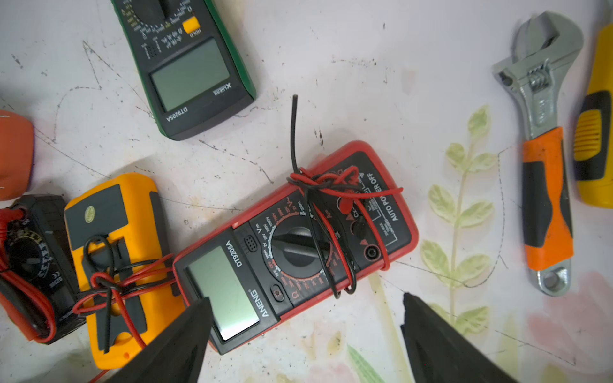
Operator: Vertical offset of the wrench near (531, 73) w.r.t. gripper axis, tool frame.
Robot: up: 8.7cm
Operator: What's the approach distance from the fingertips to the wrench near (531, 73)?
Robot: 12.3cm
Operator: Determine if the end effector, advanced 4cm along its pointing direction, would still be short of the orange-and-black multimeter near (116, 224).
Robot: yes
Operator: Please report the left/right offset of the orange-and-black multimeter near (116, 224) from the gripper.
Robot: left: 15.2cm
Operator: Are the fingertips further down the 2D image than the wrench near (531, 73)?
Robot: yes
